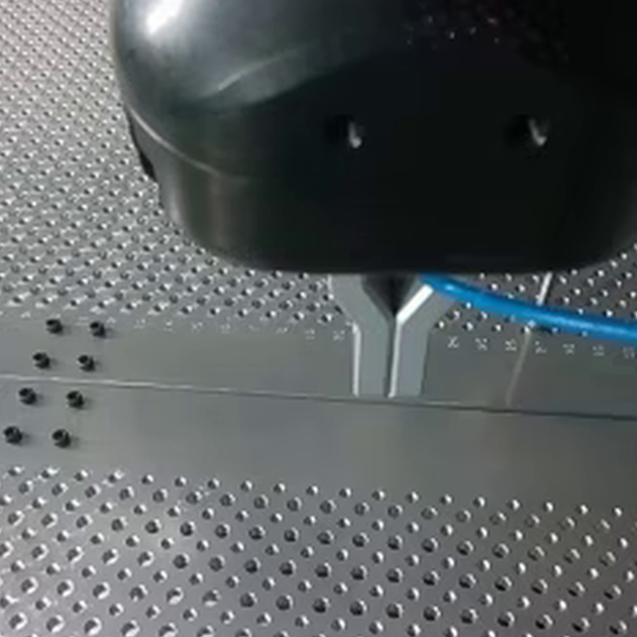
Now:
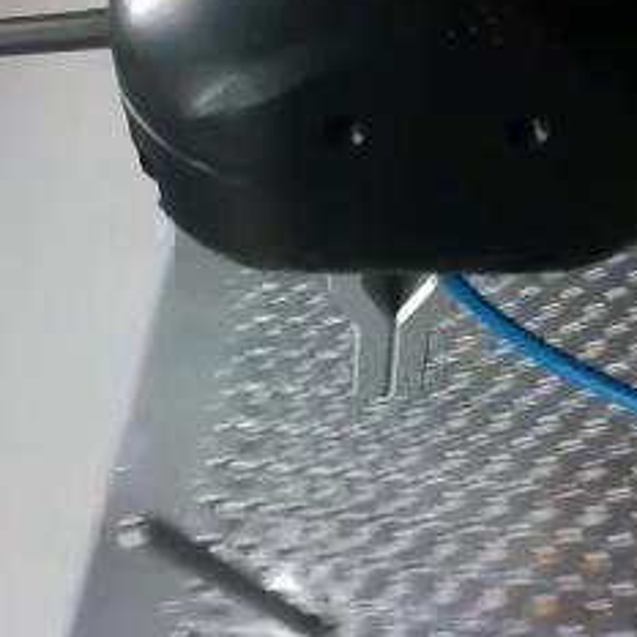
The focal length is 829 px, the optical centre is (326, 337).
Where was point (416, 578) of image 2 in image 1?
out of view
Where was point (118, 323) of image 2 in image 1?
out of view
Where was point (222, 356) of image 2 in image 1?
out of view
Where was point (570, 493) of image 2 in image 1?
out of view
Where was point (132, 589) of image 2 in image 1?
out of view
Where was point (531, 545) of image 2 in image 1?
out of view
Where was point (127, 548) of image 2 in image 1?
out of view
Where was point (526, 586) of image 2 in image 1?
out of view
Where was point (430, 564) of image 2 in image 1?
out of view
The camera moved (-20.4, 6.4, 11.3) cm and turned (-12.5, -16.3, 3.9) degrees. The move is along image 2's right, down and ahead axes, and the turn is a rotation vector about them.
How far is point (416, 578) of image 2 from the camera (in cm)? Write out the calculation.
Same point in image 1: out of view, so can't triangulate
Depth ≈ 36.1 cm
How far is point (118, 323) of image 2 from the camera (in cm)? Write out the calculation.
Same point in image 1: out of view, so can't triangulate
Depth ≈ 48.8 cm
